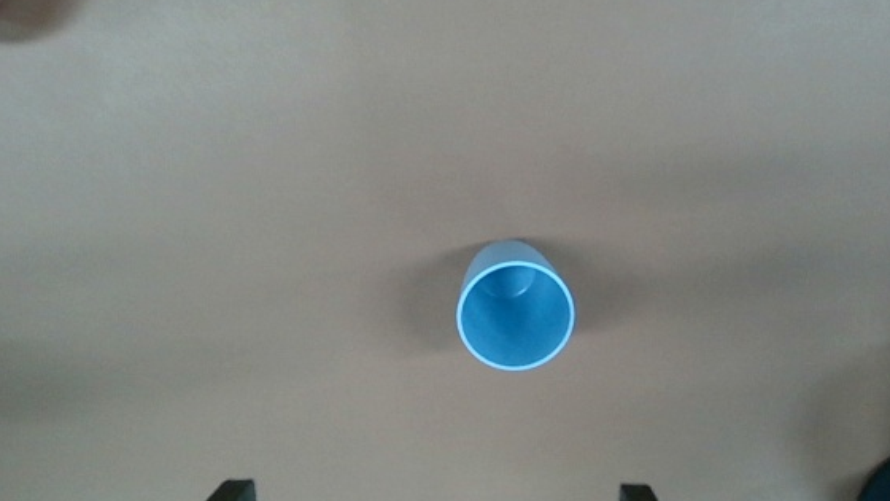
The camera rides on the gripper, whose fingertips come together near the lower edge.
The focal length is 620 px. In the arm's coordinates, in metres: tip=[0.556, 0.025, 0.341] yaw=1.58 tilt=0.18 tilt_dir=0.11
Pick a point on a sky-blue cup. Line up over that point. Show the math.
Sky-blue cup: at (517, 307)
Where the gripper would land: (458, 224)
Offset right in the image ~ 0.046 m
Offset up in the image ~ -0.065 m
Image right, in the arm's axes = (cos(yaw), sin(yaw)) = (cos(1.58), sin(1.58)) = (-0.009, 1.000)
Image up, in the arm's axes = (-sin(yaw), cos(yaw)) = (-1.000, -0.009)
Move = offset right * image right + offset up * image up = 0.046 * (-0.009, 1.000) + (-0.065) * (-1.000, -0.009) = (0.065, 0.047) m
Goal = tip + move = (0.556, 0.025) + (0.065, 0.047) = (0.621, 0.072) m
Length of the move = sqrt(0.065**2 + 0.047**2) = 0.080 m
Lined up already (within 0.02 m)? 0.080 >= 0.02, so no
